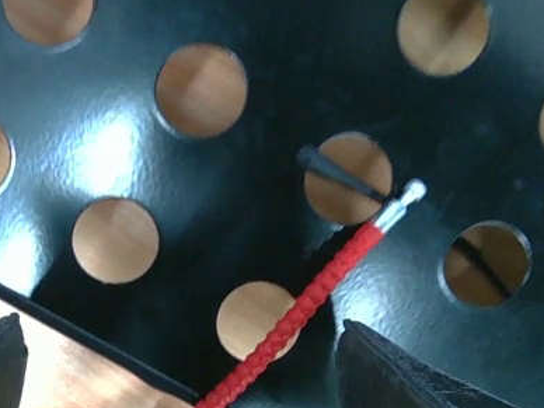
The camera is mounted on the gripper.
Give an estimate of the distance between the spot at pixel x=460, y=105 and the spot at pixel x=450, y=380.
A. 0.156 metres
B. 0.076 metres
B. 0.076 metres

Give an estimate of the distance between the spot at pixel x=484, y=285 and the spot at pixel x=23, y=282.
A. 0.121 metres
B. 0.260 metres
A. 0.121 metres

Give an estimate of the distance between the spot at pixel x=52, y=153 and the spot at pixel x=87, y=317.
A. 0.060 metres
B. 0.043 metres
B. 0.043 metres

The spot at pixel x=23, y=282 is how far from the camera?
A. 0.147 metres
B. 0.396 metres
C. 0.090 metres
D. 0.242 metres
A. 0.147 metres

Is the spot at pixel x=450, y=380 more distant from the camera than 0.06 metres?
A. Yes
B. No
A. Yes

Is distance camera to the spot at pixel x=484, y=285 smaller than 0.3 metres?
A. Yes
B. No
A. Yes

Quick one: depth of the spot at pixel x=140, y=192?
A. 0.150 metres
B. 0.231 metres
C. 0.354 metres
A. 0.150 metres

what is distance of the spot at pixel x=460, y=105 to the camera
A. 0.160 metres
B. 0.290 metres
A. 0.160 metres

